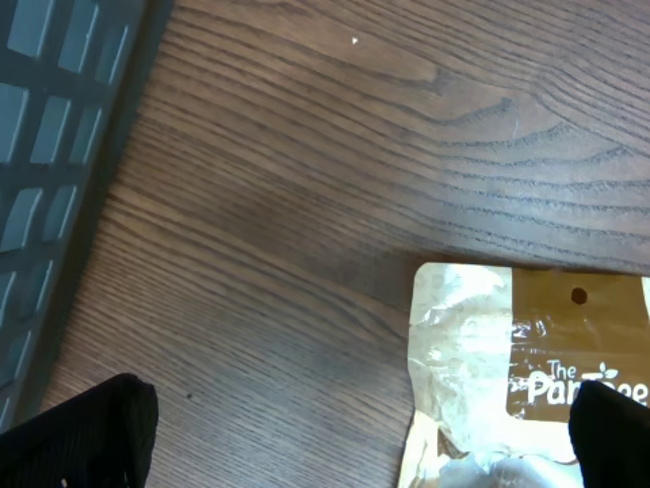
How far away does the surface at (493, 456) sit from the point where this was shot? Give it in cm. Use a full sentence. The surface at (493, 456) has a depth from the camera of 21.8cm.
Estimate the real-world distance between the surface at (419, 416) and the surface at (420, 235). Give it in cm. Use a full sentence. The estimated distance from the surface at (420, 235) to the surface at (419, 416) is 9.9cm.
For this image, determine the depth of the surface at (500, 195). Give it in cm. Use a full sentence. From the viewpoint of this photo, the surface at (500, 195) is 21.9cm away.
How far off is the surface at (239, 403) from whoever took this picture? Give it in cm. Use a full sentence. The z-distance from the camera to the surface at (239, 403) is 25.4cm.
Tell me the distance from the viewpoint to the surface at (419, 416). Give it in cm. Use a full sentence. The scene depth at the surface at (419, 416) is 23.7cm.
camera to the surface at (192, 163) distance pls
Give it in cm. Use a full sentence. The range from the camera to the surface at (192, 163) is 24.3cm.
Estimate the camera's range to the surface at (402, 424). Give it in cm. Use a full sentence. In camera coordinates, the surface at (402, 424) has a depth of 24.1cm.
